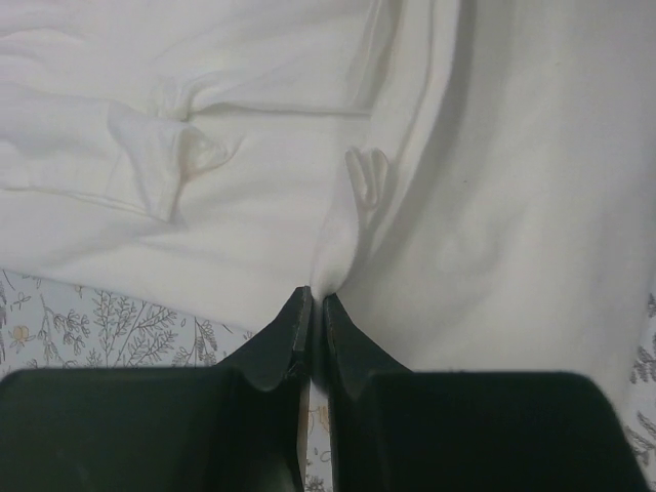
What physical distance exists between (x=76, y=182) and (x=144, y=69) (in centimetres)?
8.8

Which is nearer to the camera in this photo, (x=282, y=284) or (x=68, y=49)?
(x=282, y=284)

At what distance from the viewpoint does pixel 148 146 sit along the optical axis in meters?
0.227

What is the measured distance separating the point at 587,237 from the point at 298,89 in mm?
158

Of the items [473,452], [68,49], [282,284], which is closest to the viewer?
[473,452]

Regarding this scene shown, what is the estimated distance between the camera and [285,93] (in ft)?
0.738

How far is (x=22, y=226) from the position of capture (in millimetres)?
297

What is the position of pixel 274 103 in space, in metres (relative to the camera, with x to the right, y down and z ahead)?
(-0.026, -0.083, 0.228)

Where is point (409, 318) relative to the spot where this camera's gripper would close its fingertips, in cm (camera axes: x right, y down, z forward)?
(4.1, 1.2, 2.7)

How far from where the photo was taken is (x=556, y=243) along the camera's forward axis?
0.547ft

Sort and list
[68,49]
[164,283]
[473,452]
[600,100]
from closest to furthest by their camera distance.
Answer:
[473,452] → [600,100] → [164,283] → [68,49]

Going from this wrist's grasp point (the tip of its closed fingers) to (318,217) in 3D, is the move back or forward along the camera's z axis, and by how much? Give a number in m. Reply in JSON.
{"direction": "forward", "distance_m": 0.070}

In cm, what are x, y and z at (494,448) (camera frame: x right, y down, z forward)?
(1.3, 1.5, 3.0)

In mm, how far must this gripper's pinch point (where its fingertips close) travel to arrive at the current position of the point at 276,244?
86

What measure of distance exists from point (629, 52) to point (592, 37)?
0.015m

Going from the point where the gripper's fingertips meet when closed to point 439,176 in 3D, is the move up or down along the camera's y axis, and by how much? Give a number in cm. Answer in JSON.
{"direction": "up", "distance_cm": 5.0}

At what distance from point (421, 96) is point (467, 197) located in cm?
4.9

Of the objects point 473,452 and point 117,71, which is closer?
point 473,452

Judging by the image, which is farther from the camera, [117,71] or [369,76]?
[117,71]

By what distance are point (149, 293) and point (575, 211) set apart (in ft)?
0.800

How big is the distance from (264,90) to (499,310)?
0.558 feet

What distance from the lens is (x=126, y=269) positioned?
269 mm

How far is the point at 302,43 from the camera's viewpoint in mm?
222

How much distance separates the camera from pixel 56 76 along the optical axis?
0.936 ft

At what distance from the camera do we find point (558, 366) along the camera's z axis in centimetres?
16.8

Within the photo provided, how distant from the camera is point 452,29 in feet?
0.533

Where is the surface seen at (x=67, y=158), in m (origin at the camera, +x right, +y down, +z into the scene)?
(-0.172, -0.062, 0.271)
